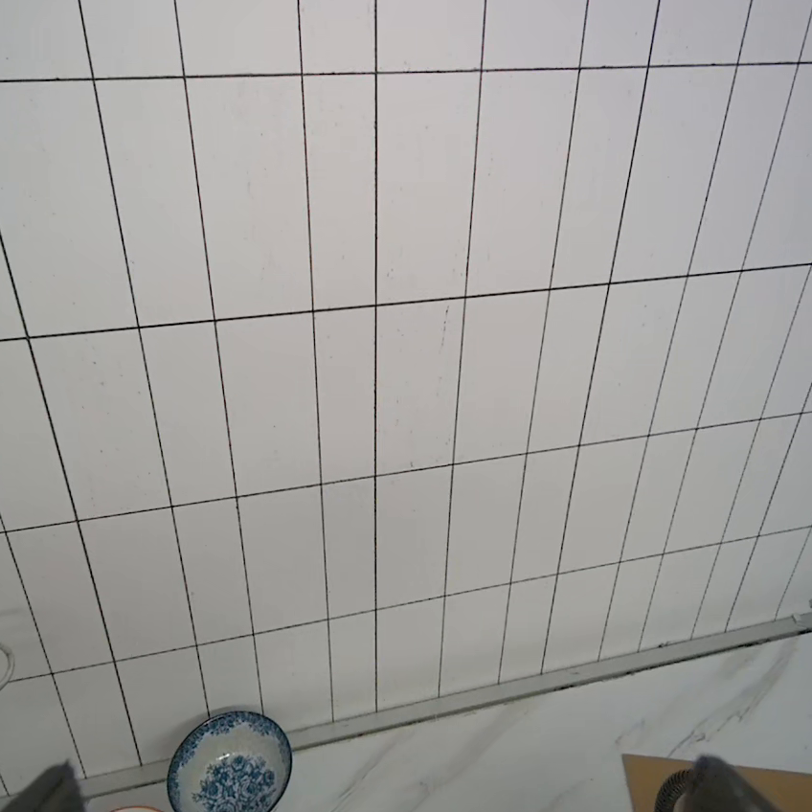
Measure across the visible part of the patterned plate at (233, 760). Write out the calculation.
Real size ~ 10.8 cm
Opposite edges: (182, 742), (276, 802)
Apparent size = sqrt((276 - 182)**2 + (802 - 742)**2) = 112 px
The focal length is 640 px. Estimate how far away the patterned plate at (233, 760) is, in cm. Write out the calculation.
Distance from the camera = focal length * real size / apparent size = 640 * 10.8 / 112 = 61.7 cm
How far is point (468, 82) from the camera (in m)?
0.456
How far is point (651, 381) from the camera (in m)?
0.619
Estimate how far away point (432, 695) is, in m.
0.758
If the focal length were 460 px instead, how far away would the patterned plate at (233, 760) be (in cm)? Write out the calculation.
Distance from the camera = focal length * real size / apparent size = 460 * 10.8 / 112 = 44.4 cm
